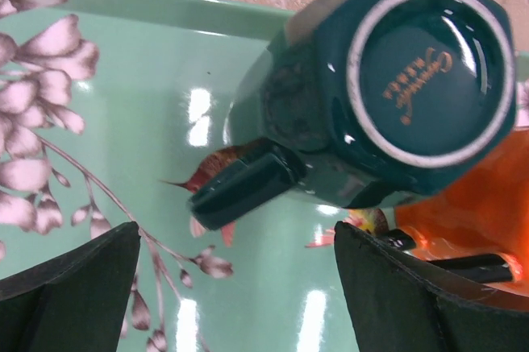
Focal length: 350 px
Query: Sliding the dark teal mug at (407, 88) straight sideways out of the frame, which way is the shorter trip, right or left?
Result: right
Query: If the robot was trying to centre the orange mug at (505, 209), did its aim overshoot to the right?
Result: no
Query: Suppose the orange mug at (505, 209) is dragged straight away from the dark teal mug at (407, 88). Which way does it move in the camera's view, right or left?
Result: right
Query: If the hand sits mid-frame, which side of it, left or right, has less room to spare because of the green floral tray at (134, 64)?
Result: left
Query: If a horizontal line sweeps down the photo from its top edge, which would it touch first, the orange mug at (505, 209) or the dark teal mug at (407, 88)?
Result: the dark teal mug
